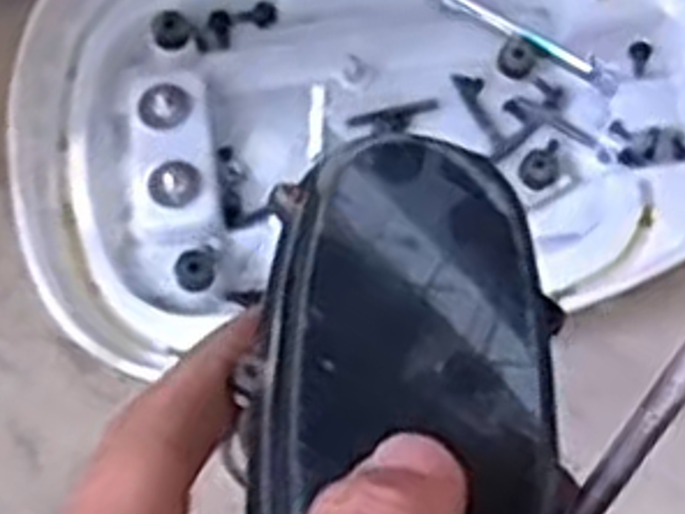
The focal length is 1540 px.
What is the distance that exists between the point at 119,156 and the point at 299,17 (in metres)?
0.122

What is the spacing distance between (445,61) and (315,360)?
0.565 metres

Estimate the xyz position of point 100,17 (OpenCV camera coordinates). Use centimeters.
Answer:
(-12.7, -12.6, 82.9)

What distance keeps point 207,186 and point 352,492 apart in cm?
55.7

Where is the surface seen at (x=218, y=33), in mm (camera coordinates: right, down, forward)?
(-65, -119, 834)

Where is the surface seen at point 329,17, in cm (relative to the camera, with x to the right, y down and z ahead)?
(-0.6, -12.9, 83.7)

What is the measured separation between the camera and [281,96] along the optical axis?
2.679 ft

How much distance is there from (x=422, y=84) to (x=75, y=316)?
218 mm

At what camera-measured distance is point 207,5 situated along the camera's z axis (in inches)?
32.91

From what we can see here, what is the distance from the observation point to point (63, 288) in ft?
2.483

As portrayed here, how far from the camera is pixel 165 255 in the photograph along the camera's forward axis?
77.7 cm

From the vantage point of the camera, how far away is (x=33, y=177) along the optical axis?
0.786 meters

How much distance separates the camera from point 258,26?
2.732 feet

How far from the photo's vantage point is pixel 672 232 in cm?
74.5

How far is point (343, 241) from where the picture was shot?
0.952 feet

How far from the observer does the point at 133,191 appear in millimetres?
806
